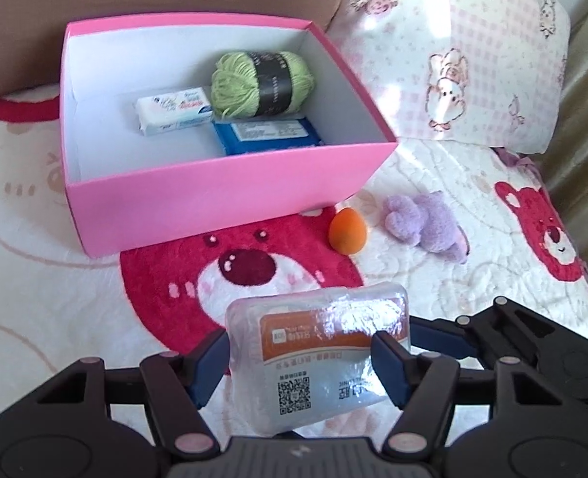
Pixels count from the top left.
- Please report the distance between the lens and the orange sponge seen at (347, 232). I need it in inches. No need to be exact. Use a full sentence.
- Relative to the camera, the orange sponge seen at (347, 232) sits at a depth of 14 inches.
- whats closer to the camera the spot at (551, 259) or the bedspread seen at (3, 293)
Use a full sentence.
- Between the spot at (551, 259) and the bedspread seen at (3, 293), the one closer to the camera is the bedspread seen at (3, 293).
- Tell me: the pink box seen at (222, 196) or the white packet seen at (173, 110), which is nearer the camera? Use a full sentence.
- Checking the pink box seen at (222, 196) against the white packet seen at (173, 110), the one with less depth is the pink box.
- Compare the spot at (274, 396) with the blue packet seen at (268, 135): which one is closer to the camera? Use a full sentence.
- From the camera's viewpoint, the closer of the spot at (274, 396) and the blue packet seen at (268, 135) is the spot at (274, 396).
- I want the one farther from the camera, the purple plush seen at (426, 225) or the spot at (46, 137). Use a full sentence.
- Given the purple plush seen at (426, 225) and the spot at (46, 137), the farther one from the lens is the purple plush seen at (426, 225).
